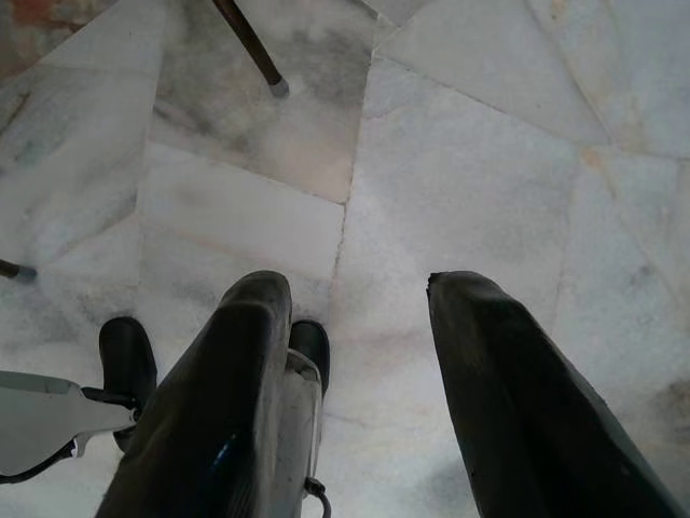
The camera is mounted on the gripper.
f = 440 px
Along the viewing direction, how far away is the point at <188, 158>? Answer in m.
0.645 m.
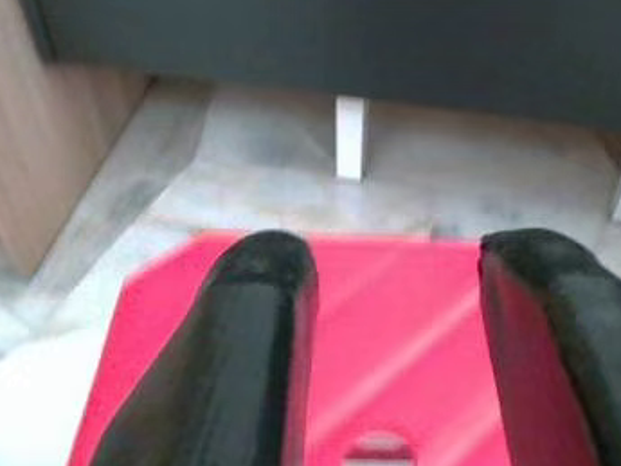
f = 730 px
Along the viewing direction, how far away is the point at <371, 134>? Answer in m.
1.133 m.
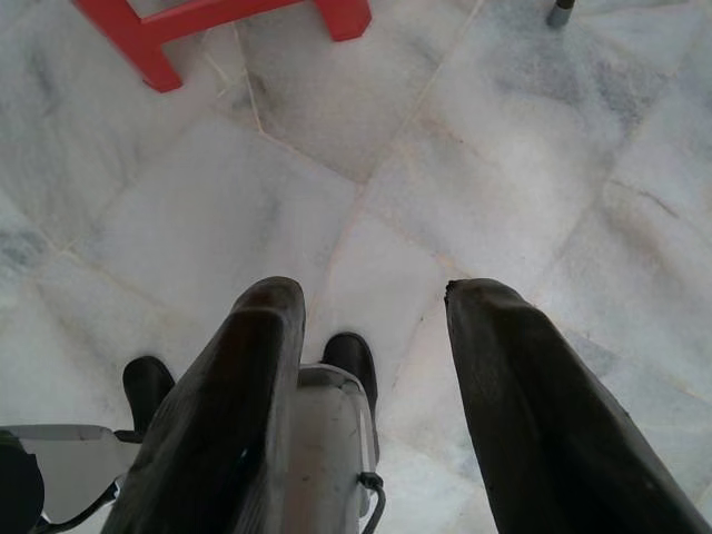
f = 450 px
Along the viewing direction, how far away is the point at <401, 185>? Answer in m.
0.629 m.
